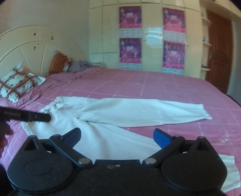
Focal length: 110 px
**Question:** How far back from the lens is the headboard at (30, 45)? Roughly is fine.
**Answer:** 769 millimetres

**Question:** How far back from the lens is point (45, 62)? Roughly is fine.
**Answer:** 1032 millimetres

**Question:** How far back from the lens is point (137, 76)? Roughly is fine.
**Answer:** 1090 millimetres

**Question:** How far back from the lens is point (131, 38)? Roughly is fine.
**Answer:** 1707 millimetres

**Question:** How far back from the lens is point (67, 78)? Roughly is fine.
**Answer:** 999 millimetres

